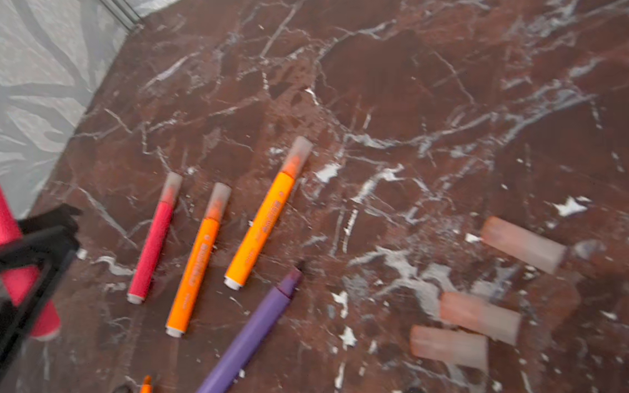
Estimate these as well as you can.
the spot at pixel (224, 140) distance from viewpoint - 0.40 meters
the spot at pixel (345, 250) / the spot at pixel (327, 34) distance - 0.24 meters
the spot at pixel (345, 250)/the spot at pixel (582, 206) closer to camera - The spot at pixel (582, 206)
the spot at pixel (290, 306)/the spot at pixel (327, 34) closer to camera - The spot at pixel (290, 306)
